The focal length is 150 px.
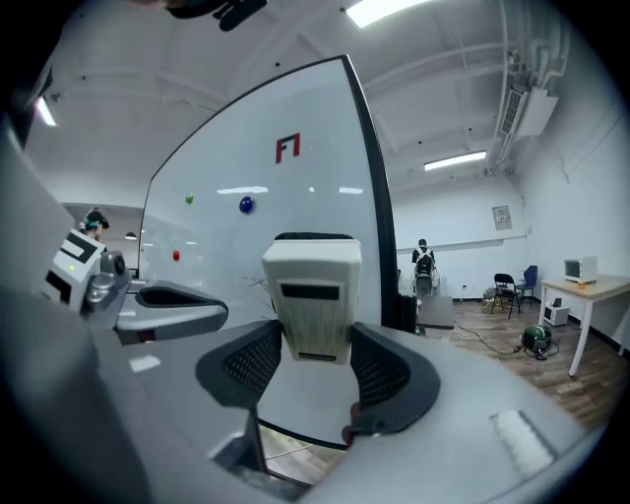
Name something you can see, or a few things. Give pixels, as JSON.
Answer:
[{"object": "long ceiling light strip", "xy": [455, 160]}, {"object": "distant standing person", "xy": [422, 258]}]

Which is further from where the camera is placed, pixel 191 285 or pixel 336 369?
pixel 191 285

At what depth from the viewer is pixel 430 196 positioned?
3153mm

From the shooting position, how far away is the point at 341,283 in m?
0.07

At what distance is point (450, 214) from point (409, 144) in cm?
195.3

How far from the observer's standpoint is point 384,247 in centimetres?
16.0

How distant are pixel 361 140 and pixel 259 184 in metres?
0.18

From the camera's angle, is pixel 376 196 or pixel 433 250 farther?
pixel 433 250

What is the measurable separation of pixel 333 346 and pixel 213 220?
1.059ft

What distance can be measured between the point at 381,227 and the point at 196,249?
0.38m

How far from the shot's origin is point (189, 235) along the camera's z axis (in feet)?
1.02

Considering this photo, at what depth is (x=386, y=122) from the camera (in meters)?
1.91

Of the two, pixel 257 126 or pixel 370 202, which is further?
pixel 257 126

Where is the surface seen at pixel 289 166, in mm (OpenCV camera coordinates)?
(-41, -134, 219)

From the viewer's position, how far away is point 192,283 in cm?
29.5

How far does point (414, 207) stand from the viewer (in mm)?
3459

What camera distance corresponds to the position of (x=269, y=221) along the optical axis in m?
0.23

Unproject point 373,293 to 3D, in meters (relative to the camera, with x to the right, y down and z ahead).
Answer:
(0.069, 0.052, 0.166)
